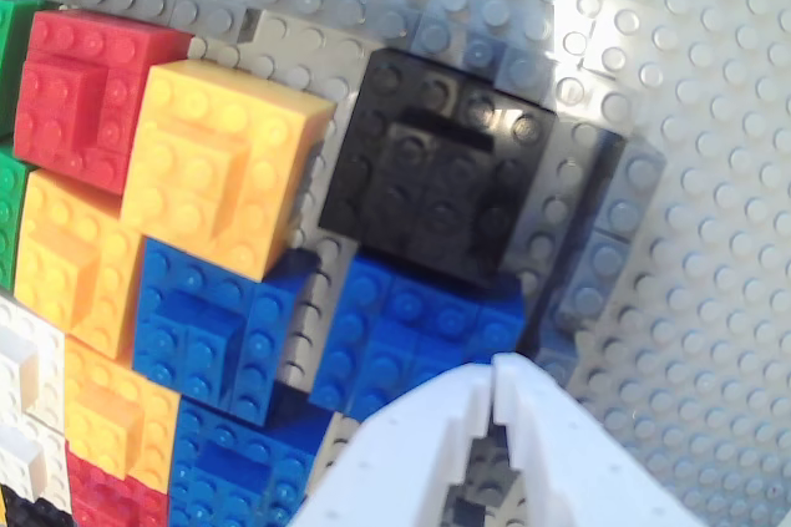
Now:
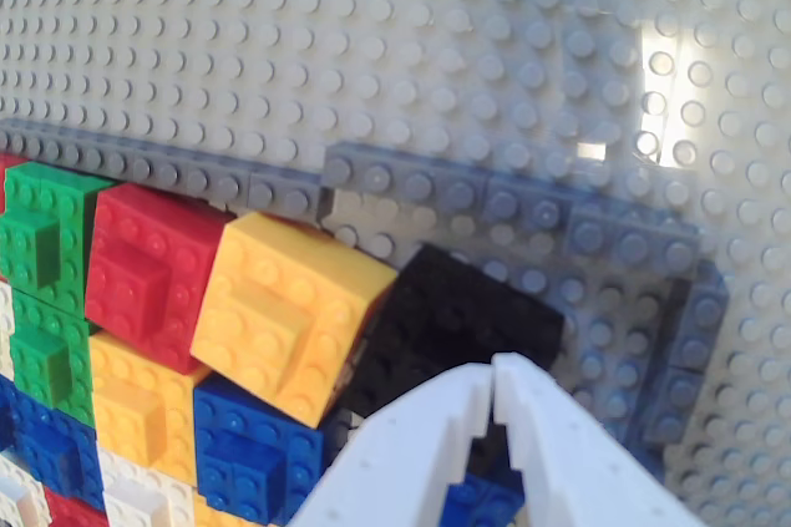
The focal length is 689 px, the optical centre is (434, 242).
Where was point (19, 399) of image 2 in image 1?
out of view
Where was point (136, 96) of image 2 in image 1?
out of view
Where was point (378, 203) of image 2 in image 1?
[301, 34]
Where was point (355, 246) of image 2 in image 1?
[270, 77]
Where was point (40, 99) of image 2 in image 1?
out of view
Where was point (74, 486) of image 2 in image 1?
out of view
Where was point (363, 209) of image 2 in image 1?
[284, 39]
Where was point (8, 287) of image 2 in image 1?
out of view
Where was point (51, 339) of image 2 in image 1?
out of view
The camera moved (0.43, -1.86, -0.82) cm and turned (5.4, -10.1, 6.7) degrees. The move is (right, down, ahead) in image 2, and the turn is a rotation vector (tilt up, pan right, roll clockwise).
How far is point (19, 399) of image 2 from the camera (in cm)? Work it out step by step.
Match in image 1: out of view, so can't triangulate
Depth by eye: about 15.9 cm
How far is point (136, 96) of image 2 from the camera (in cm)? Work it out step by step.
Match in image 1: out of view, so can't triangulate
Depth by eye: about 14.9 cm
